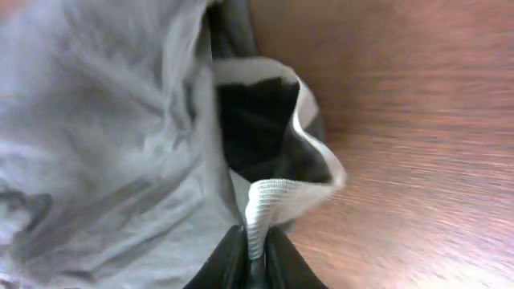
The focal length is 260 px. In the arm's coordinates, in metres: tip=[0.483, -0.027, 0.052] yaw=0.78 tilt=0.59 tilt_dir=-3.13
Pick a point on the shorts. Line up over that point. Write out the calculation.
Shorts: pixel (105, 120)
Spot straight below the gripper: (298, 203)
Gap right in the picture ≈ -0.161 m
Gap up in the picture ≈ 0.049 m
Picture right, in the arm's axes = (cos(yaw), sin(yaw)) = (cos(0.78), sin(0.78)) = (0.711, 0.703)
Picture up, in the arm's axes = (-sin(yaw), cos(yaw)) = (-0.703, 0.711)
Move = gap right × picture right + gap up × picture up = -0.161 × (0.711, 0.703) + 0.049 × (-0.703, 0.711) = (-0.149, -0.078) m
Goal = tip + move = (0.483, -0.027) + (-0.149, -0.078) = (0.334, -0.105) m
Distance to move = √((-0.149)² + (-0.078)²) = 0.168 m
Lined up before moving (within 0.02 m)? 0.168 ≥ 0.02, so no
